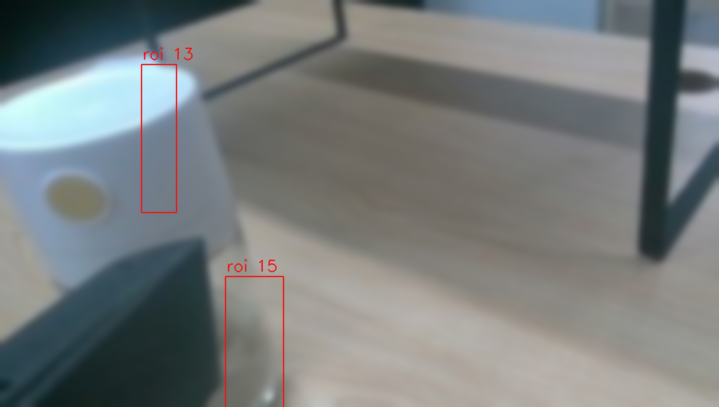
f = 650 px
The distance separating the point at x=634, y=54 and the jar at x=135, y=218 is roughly 22.6 inches.
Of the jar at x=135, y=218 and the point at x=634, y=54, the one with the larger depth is the point at x=634, y=54.
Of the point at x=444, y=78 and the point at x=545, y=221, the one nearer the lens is the point at x=545, y=221.
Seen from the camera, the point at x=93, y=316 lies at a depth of 2.9 inches.
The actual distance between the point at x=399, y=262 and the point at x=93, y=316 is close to 13.2 inches.
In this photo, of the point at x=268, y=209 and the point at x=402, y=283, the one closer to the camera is the point at x=402, y=283.
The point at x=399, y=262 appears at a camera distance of 15.9 inches.
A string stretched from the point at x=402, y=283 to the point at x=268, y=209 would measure 5.7 inches.
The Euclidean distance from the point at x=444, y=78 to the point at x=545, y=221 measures 11.0 inches.
